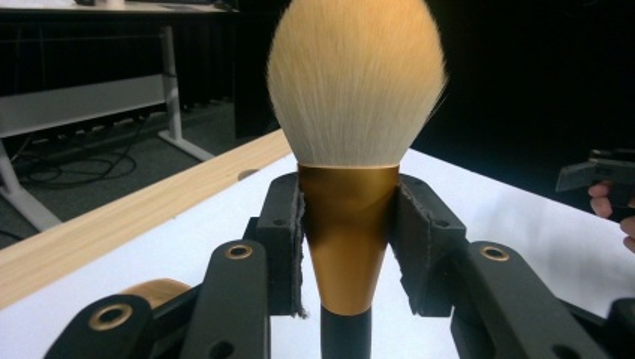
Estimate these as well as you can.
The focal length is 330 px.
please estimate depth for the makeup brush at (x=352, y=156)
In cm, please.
About 8.0 centimeters.
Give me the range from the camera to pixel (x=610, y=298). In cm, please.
Pixel (x=610, y=298) sits about 35.0 centimeters away.
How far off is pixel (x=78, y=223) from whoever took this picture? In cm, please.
Roughly 36.3 centimeters from the viewpoint.
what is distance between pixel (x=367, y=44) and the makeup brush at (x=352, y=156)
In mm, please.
Roughly 26 millimeters.
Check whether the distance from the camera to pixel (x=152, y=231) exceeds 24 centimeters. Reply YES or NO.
YES
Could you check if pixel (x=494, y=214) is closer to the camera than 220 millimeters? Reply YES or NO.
NO
